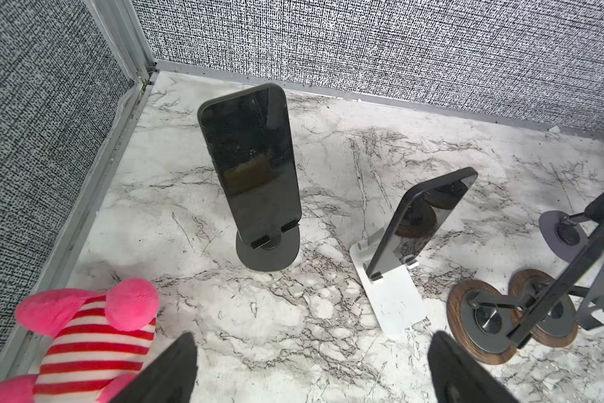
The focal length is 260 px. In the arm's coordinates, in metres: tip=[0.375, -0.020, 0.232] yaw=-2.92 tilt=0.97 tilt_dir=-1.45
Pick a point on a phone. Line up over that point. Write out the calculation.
Phone: pixel (245, 125)
Spot straight below the gripper: (279, 350)
Error right in the image ≈ -0.043 m
Error up in the image ≈ 0.147 m
Image right, in the arm's axes = (cos(yaw), sin(yaw)) = (cos(-2.92), sin(-2.92)) = (-0.976, -0.220)
Image up, in the arm's axes = (-sin(yaw), cos(yaw)) = (0.220, -0.976)
Move = error right · image right + error up · image up = -0.043 · (-0.976, -0.220) + 0.147 · (0.220, -0.976) = (0.074, -0.134) m
New position = tip + move = (0.375, -0.020) + (0.074, -0.134) = (0.449, -0.154) m
Length of the move = √(0.074² + (-0.134)²) = 0.153 m
Already lined up (within 0.02 m)? 0.153 ≥ 0.02, so no
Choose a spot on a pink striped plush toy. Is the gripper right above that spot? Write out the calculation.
Pink striped plush toy: pixel (100, 327)
Spot straight below the gripper: (279, 350)
Error right in the image ≈ -0.155 m
Error up in the image ≈ 0.017 m
Image right, in the arm's axes = (cos(yaw), sin(yaw)) = (cos(-2.92), sin(-2.92)) = (-0.976, -0.220)
Image up, in the arm's axes = (-sin(yaw), cos(yaw)) = (0.220, -0.976)
Move = error right · image right + error up · image up = -0.155 · (-0.976, -0.220) + 0.017 · (0.220, -0.976) = (0.155, 0.018) m
New position = tip + move = (0.375, -0.020) + (0.155, 0.018) = (0.530, -0.002) m
Length of the move = √(0.155² + 0.018²) = 0.156 m
Lined up (within 0.02 m)? 0.156 ≥ 0.02, so no
